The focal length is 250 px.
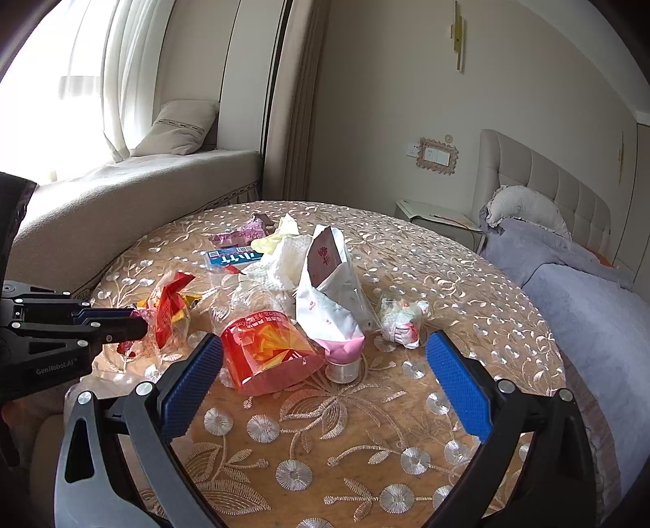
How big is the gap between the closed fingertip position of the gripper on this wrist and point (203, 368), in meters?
0.066

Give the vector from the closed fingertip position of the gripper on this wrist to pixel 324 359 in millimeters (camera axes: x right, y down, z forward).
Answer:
(-1, 39, 65)

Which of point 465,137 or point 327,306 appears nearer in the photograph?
point 327,306

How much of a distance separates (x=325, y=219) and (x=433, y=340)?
517mm

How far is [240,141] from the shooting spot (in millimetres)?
1037

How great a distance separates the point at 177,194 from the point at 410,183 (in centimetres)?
135.1

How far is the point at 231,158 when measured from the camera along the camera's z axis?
0.778 m

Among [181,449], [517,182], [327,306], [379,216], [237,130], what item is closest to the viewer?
[181,449]

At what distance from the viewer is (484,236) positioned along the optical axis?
1.183 metres

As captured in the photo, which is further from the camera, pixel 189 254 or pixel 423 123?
pixel 423 123

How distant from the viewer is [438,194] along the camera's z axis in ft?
4.789

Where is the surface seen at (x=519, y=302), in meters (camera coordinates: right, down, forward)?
(0.365, 0.066, 0.359)

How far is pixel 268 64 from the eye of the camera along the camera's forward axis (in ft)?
2.776

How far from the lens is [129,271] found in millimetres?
295

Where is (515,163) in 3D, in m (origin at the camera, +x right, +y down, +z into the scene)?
(1.259, -0.684, 1.178)

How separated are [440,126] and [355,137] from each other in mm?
560

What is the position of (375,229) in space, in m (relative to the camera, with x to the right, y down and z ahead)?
(0.123, -0.090, 0.588)

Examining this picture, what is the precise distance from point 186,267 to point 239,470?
0.292m

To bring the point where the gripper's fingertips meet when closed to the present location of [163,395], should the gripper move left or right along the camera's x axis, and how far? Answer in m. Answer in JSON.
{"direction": "left", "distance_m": 0.055}

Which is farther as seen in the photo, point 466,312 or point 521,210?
point 521,210

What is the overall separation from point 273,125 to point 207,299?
2.958 feet

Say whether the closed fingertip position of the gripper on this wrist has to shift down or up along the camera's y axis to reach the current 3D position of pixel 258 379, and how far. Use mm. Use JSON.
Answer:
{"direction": "down", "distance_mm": 45}

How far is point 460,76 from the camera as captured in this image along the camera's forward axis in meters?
1.064

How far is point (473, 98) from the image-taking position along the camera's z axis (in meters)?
1.119

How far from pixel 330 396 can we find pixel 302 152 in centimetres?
113.7

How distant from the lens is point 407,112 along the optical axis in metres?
1.246

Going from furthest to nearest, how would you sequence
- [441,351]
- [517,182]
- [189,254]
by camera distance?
[517,182] > [189,254] > [441,351]
